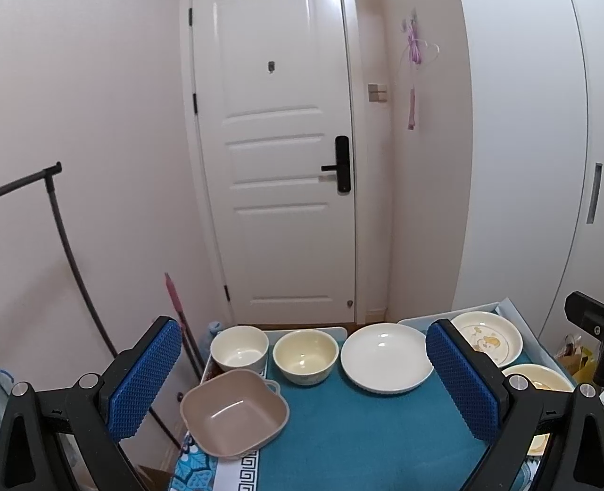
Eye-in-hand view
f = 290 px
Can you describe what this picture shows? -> Several bowls and plates sit on a teal-covered surface in front of a closed white door, with black and blue gripper parts reaching in from both sides.
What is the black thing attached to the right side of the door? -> A door handle with a lock
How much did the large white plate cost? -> I can't tell the plate's price from a photo.
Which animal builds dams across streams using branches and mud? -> The beaver
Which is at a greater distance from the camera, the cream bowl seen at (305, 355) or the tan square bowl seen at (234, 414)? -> the cream bowl
